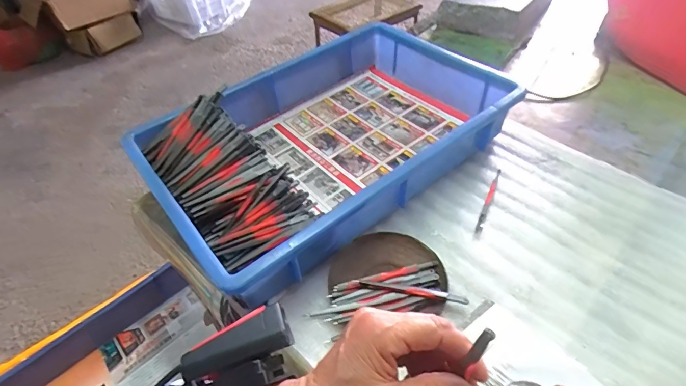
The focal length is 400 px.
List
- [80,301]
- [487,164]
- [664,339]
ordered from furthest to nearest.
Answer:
[80,301], [487,164], [664,339]

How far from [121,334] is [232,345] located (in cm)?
56.4

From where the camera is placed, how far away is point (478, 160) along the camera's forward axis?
0.515 m

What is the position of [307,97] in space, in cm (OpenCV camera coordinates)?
(-5.7, -15.2, 62.9)

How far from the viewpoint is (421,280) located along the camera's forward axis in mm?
391

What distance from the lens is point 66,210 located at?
1.343 metres

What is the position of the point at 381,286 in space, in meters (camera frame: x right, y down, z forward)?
(0.038, 0.091, 0.386)

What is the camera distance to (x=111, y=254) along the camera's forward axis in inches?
44.36

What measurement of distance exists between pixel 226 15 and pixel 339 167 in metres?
1.854

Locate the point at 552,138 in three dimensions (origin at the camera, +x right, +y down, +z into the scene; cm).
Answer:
(29.0, -7.6, 54.7)

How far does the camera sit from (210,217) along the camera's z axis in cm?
43.3

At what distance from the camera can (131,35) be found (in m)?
1.913

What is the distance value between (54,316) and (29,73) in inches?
48.26

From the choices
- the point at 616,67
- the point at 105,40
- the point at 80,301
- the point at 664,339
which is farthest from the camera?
the point at 105,40

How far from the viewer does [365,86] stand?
652 mm

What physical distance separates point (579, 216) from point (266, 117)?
0.431 meters

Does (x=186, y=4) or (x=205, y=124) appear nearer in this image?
(x=205, y=124)

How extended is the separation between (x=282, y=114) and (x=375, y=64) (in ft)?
0.625

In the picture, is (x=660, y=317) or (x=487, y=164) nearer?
(x=660, y=317)

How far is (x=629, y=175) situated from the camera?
1.559ft

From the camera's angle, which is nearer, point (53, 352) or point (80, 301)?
point (53, 352)

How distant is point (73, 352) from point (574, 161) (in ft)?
2.689

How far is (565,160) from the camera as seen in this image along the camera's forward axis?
1.675 feet
